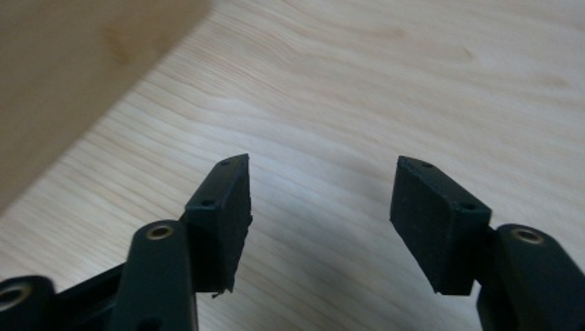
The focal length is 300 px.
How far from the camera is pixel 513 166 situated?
5.45 inches

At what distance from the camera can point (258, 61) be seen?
176 mm

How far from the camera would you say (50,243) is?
0.413 ft

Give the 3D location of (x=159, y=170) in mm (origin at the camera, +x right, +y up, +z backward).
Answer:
(-63, -2, -142)

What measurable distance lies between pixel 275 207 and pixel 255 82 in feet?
0.248

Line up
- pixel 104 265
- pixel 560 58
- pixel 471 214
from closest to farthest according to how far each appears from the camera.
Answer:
pixel 471 214 < pixel 104 265 < pixel 560 58

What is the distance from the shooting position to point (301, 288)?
11.6 cm

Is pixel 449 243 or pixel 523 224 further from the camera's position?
pixel 523 224

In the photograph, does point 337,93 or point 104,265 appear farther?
point 337,93

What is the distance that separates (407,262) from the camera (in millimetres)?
119

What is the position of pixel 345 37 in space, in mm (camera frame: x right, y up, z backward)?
(33, 78, -184)

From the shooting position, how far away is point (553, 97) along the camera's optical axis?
15.8 centimetres

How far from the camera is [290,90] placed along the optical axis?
16.4cm

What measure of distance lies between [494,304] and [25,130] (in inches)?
7.18

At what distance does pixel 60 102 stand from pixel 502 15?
0.258 metres

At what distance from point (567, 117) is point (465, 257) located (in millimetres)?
135

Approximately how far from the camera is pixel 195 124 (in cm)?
15.4

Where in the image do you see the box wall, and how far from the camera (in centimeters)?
[75,76], 14.2 centimeters
